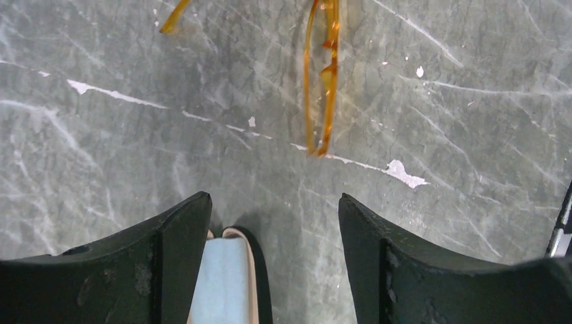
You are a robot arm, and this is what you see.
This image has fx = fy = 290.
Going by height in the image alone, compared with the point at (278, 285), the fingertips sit higher.
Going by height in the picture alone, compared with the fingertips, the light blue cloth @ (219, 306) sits lower.
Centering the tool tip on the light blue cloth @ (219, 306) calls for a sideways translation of 5 cm left.
